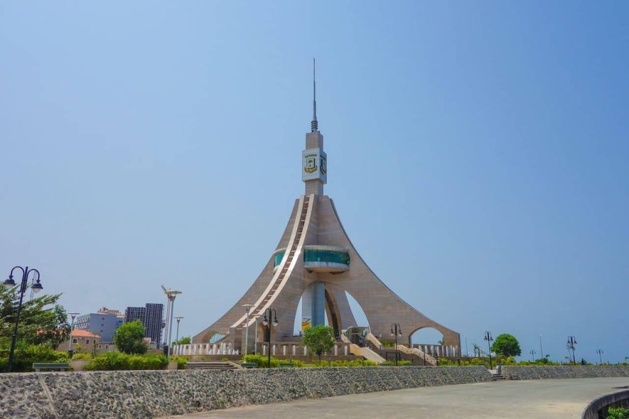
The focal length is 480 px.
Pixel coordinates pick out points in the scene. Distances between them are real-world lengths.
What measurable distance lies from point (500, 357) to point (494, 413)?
3285cm

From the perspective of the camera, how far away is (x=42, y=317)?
23031 mm

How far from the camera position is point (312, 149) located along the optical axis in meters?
46.2

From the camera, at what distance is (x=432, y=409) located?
10.7 meters

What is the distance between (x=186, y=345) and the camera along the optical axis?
32.0 meters

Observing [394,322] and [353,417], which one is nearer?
[353,417]

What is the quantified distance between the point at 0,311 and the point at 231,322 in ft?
70.7

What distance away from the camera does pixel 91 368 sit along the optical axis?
11312 millimetres

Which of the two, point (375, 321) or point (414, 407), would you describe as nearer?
point (414, 407)

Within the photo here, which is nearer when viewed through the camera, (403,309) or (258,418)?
(258,418)

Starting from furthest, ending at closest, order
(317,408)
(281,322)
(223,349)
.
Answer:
(281,322) > (223,349) > (317,408)

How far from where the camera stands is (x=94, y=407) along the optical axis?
25.7ft

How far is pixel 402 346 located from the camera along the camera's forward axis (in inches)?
1345

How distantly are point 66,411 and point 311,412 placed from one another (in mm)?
4442

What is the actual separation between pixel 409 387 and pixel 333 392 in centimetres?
530

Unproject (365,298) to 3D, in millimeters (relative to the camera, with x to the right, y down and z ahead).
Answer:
(4434, 7821, 42156)

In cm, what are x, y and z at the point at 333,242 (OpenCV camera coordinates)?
(176, 315, 4531)

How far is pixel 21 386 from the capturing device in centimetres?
716

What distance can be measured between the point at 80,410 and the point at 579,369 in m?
34.7

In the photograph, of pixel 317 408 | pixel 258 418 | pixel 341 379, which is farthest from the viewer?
pixel 341 379

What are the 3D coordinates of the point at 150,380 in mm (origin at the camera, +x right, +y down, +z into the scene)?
(-3151, 3293, 9273)

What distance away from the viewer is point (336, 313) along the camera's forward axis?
47.3 m

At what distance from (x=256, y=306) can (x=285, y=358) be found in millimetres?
8902
